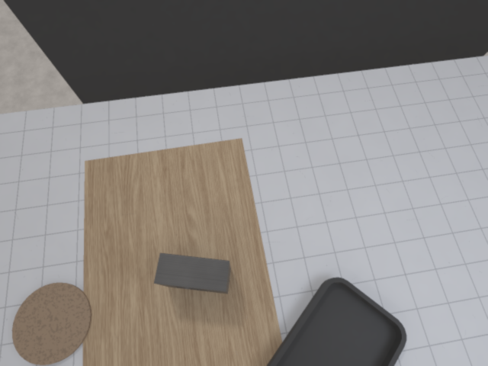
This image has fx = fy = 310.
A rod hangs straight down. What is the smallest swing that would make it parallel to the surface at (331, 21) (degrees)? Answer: 0°
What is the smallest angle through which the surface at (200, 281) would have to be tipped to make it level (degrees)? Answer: 0°
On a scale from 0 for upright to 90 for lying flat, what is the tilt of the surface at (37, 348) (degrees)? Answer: 90°
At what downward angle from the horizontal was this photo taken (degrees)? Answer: 69°
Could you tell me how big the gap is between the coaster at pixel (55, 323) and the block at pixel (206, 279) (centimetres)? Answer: 9.3 centimetres
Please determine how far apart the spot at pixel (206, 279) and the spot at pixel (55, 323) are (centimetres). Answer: 19.7 centimetres
